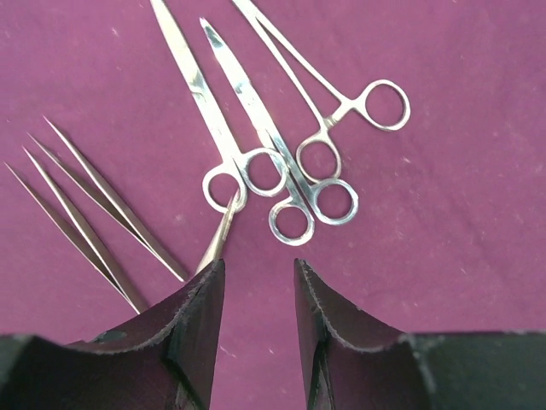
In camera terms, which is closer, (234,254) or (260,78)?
(260,78)

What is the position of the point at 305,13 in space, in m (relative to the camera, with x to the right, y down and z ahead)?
(0.014, -0.102, 0.174)

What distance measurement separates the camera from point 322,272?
21.0 centimetres

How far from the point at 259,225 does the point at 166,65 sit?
0.348 feet

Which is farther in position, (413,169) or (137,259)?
(137,259)

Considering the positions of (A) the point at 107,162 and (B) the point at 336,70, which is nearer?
(B) the point at 336,70

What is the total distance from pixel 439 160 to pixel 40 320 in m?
0.289

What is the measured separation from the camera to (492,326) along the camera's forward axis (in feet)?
0.688

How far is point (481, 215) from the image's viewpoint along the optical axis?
7.62 inches

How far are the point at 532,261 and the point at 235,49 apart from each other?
21.4 centimetres

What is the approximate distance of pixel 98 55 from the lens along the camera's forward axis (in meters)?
0.188

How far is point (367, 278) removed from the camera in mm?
209

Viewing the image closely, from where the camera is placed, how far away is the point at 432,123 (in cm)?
18.3

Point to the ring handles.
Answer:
(310,193)

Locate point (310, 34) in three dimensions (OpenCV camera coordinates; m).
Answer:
(0.017, -0.092, 0.176)

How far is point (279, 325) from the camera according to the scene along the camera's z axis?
0.222 meters

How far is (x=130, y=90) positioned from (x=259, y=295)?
0.483 feet

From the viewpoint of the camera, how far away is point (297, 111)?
0.187 metres
